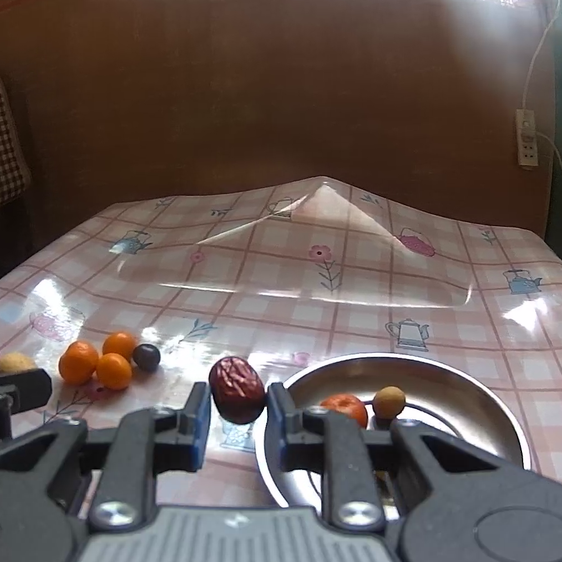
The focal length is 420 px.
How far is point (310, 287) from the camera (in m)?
0.466
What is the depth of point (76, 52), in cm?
92.4
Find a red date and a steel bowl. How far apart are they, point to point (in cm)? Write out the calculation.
Red date: pixel (237, 396), depth ≈ 13.3 cm
Steel bowl: pixel (465, 390), depth ≈ 28.5 cm
Offset across the image ≈ 18.0 cm
Depth offset = 28.5 − 13.3 = 15.2 cm
Distance = √(offset across the image² + depth offset²) = √(18.0² + 15.2²) = 23.6 cm
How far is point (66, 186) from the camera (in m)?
1.106
